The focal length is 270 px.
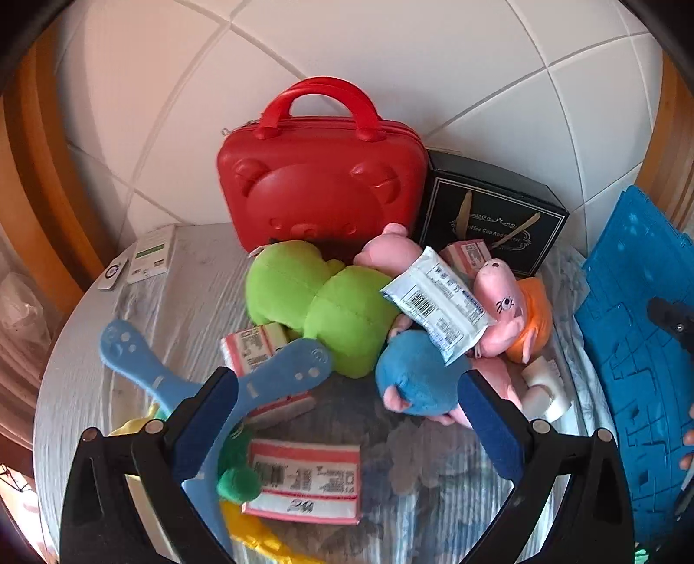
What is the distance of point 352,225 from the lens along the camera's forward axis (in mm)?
348

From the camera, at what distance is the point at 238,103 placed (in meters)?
0.350

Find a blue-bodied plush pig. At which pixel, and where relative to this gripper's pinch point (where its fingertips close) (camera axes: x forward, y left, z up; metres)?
(416, 378), offset (0.114, -0.069, -0.047)

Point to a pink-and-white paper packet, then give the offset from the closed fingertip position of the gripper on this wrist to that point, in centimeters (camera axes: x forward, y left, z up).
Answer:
(305, 477), offset (8.0, 3.8, -14.1)

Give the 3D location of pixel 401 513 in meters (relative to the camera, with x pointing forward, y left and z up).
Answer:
(0.222, -0.064, -0.249)

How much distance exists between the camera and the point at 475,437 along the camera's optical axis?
0.280m

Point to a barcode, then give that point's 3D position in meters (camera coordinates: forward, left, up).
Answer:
(420,302), at (0.268, -0.077, -0.009)

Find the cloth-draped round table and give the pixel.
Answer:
(86, 347)

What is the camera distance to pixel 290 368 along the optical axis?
25.0 centimetres

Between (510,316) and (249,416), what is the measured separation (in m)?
0.302

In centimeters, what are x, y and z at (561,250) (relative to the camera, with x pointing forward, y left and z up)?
(53.3, -57.3, 11.4)

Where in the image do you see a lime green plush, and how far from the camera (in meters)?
(325, 304), 0.288 meters

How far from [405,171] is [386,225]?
0.264 ft

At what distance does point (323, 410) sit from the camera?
0.305m

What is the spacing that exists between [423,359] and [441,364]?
2.1 centimetres

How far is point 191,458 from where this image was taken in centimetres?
6.6

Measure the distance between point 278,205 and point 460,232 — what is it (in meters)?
0.298

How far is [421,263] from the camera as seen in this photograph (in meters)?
0.279

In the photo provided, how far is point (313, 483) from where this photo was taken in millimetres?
207

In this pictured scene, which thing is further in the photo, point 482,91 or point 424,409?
point 482,91

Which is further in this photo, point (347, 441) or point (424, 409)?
point (347, 441)
